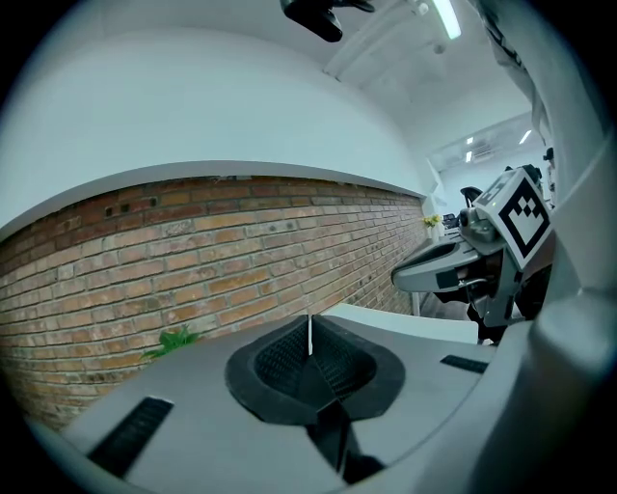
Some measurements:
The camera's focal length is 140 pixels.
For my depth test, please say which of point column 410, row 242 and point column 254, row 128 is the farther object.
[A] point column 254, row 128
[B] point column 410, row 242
B
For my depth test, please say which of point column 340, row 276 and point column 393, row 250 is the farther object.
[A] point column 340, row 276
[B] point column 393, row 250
B
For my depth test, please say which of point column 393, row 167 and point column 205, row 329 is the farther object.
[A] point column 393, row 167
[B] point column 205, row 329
A
